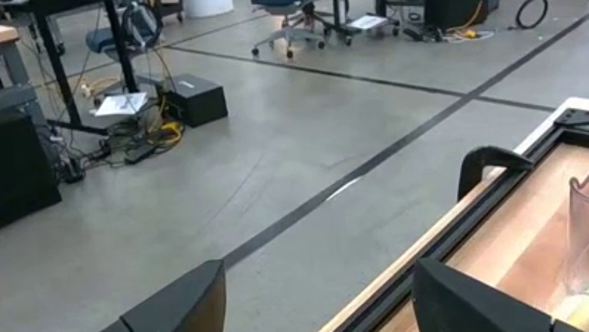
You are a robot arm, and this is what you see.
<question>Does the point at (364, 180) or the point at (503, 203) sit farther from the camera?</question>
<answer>The point at (364, 180)</answer>
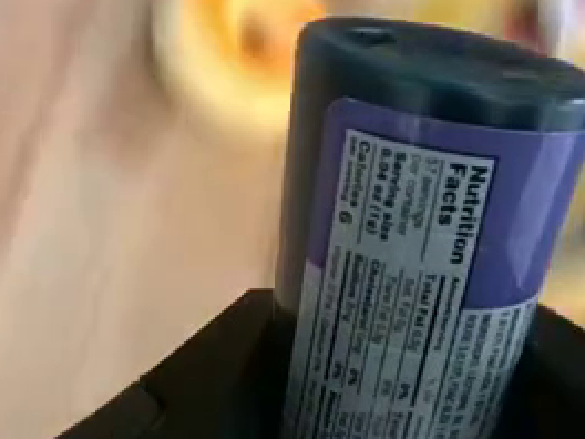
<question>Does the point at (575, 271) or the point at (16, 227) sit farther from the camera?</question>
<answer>The point at (575, 271)</answer>
